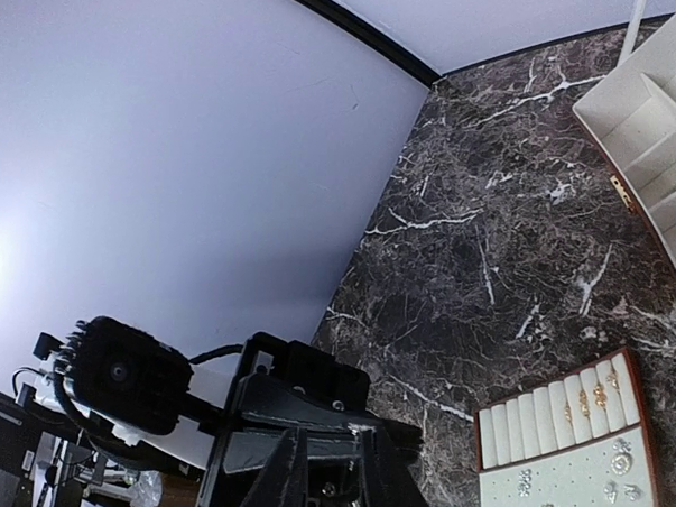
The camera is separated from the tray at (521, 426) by twenty-eight centimetres.
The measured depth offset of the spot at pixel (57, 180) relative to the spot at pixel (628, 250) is twenty-seven centimetres.
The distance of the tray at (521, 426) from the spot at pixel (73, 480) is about one hundred five centimetres.
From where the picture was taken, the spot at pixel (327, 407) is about thirteen centimetres away.
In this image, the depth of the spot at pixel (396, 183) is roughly sixty-nine centimetres.
